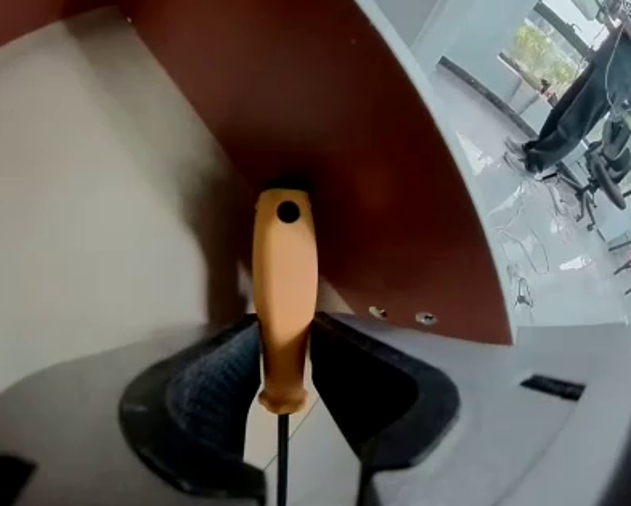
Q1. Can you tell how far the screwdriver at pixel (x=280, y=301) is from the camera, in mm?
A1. 101mm

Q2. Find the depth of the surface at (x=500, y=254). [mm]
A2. 87mm

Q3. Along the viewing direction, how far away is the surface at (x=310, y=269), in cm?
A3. 10.3cm

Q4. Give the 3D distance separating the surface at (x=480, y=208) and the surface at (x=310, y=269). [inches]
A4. 2.7in

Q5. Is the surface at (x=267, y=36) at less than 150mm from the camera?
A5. Yes

